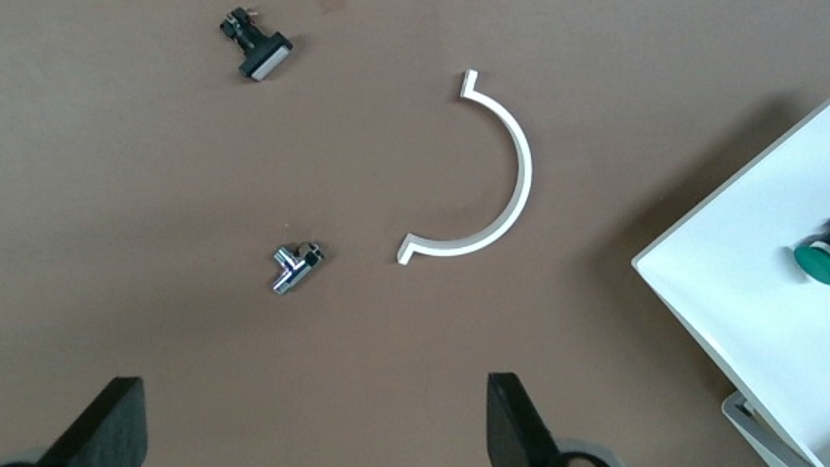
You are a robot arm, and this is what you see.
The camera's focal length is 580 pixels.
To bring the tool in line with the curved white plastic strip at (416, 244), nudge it right.
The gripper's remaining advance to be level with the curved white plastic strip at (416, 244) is 39.0 cm.
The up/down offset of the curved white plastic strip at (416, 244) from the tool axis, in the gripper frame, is 4.5 cm down.
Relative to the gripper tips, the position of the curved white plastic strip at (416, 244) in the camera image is higher.
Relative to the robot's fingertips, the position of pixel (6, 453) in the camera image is lower.
